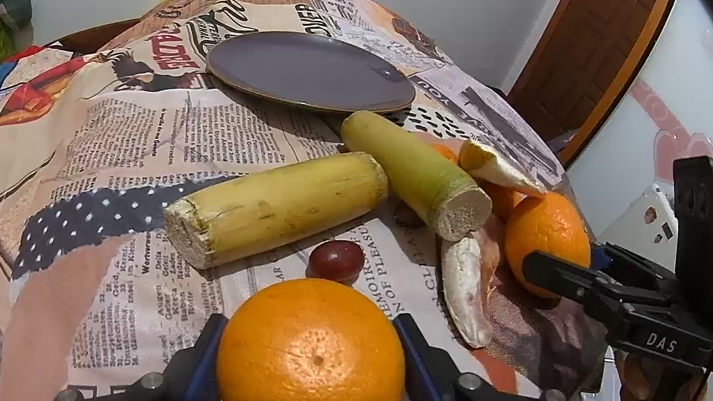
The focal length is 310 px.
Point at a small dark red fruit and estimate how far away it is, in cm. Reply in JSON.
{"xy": [335, 259], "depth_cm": 13.7}
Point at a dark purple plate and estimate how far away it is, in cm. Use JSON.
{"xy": [304, 70], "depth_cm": 27.9}
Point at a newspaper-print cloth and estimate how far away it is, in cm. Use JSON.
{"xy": [57, 280], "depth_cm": 11.0}
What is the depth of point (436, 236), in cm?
17.7
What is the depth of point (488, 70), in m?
1.766
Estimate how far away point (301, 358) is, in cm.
8.1
